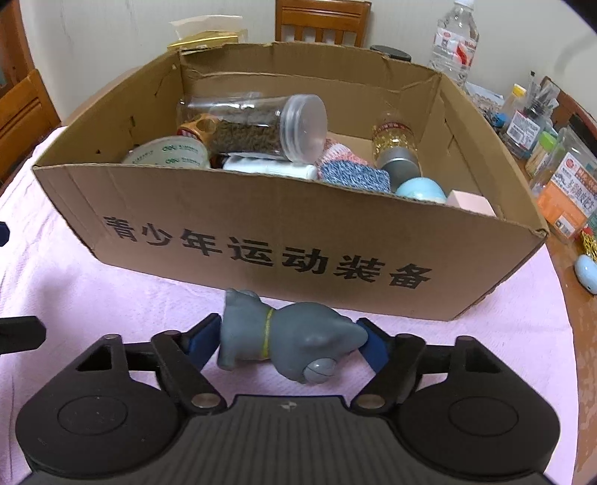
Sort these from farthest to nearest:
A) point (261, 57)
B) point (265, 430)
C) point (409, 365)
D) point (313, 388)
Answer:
1. point (261, 57)
2. point (313, 388)
3. point (409, 365)
4. point (265, 430)

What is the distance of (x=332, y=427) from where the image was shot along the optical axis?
0.050 meters

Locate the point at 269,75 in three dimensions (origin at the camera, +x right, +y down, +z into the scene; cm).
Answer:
(-2.1, -19.3, 25.3)

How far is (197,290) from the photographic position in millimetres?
187

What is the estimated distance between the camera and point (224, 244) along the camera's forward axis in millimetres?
139

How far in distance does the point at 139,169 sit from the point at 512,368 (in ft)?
0.896

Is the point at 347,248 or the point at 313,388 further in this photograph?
the point at 313,388

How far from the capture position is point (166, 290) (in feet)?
0.609

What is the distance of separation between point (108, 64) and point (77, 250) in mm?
1591

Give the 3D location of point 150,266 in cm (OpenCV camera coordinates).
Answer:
(-9.7, 0.7, 17.9)

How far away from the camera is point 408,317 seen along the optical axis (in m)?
0.178

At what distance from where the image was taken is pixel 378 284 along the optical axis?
0.147m

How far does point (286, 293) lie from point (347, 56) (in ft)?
0.771

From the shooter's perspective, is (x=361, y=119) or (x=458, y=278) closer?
(x=458, y=278)

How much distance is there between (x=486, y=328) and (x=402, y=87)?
0.242 meters

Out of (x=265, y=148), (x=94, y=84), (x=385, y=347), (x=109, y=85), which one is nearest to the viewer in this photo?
(x=385, y=347)

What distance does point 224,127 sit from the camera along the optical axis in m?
0.207

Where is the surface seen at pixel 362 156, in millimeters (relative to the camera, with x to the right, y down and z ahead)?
(78, -105, 275)

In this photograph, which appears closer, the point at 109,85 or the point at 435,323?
the point at 435,323

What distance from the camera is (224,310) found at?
0.126m

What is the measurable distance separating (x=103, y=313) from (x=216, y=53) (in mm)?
273

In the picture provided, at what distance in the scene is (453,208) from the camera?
9.2cm

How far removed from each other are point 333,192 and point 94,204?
0.429 feet
